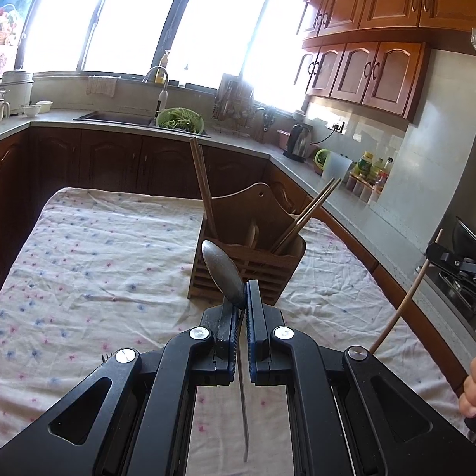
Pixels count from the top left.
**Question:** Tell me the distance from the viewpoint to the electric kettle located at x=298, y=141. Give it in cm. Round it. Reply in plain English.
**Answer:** The camera sees the electric kettle located at x=298, y=141 at a depth of 138 cm.

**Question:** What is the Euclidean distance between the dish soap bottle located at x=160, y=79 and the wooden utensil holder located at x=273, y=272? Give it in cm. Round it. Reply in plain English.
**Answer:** From the dish soap bottle located at x=160, y=79 to the wooden utensil holder located at x=273, y=272 it is 161 cm.

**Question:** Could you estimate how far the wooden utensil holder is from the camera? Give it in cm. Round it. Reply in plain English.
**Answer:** The wooden utensil holder is at a depth of 33 cm.

